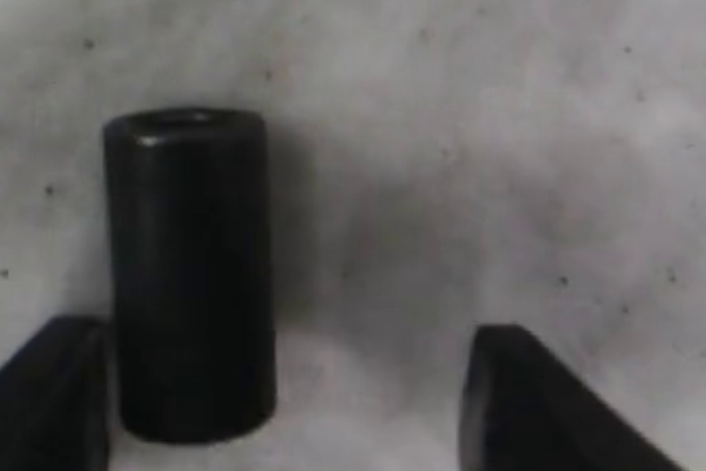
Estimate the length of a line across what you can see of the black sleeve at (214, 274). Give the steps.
Real size: about 1.7 cm
Edges: (111, 279), (272, 272)
Size in the image = sqrt((272 - 111)^2 + (279 - 272)^2) = 161 px
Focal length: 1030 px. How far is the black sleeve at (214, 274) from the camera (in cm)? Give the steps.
Distance from the camera = focal length * real size / size in the image = 1030 * 1.7 / 161 = 10.9 cm
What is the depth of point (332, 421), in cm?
12.6
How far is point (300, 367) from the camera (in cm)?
12.5
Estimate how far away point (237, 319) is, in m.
0.109
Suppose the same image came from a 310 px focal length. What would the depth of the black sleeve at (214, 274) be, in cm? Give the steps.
Distance from the camera = focal length * real size / size in the image = 310 * 1.7 / 161 = 3.3 cm
